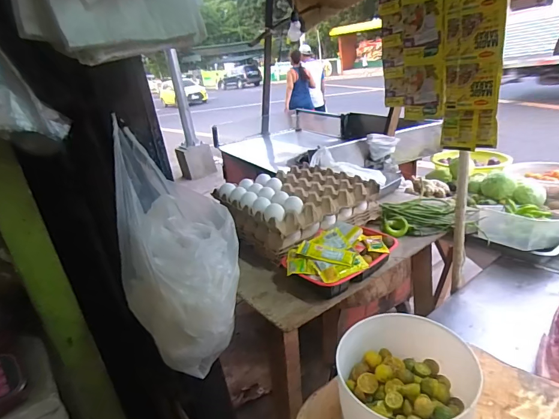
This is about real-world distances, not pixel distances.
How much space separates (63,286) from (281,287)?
0.471 m

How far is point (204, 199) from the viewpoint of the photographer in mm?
708

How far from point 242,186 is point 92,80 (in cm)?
36.8

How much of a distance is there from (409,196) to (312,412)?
2.334 feet

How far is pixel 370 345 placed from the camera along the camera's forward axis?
543 mm

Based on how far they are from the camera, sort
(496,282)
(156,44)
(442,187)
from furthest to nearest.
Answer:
(442,187), (496,282), (156,44)

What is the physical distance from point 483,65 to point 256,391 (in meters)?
1.439

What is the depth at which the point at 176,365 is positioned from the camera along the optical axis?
0.673 meters

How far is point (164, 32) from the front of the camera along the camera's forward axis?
0.604 metres

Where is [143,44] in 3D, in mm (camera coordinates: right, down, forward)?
(-213, -260, 593)

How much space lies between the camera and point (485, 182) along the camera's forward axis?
1.076 m

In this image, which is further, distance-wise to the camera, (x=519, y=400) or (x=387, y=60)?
(x=387, y=60)

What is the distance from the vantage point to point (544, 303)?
76.0 cm

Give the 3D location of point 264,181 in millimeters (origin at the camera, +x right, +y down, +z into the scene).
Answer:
(-34, -68, 920)

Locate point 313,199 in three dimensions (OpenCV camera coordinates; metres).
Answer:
(0.079, -0.021, 0.818)

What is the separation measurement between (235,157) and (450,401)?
69.14 inches

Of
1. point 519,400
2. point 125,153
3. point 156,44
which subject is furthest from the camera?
point 125,153

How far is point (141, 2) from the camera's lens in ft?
1.939

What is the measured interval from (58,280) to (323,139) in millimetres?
1715

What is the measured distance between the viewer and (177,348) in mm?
635

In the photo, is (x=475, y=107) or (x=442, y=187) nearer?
(x=475, y=107)

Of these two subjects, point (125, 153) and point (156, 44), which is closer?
point (156, 44)

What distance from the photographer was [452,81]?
0.671 m
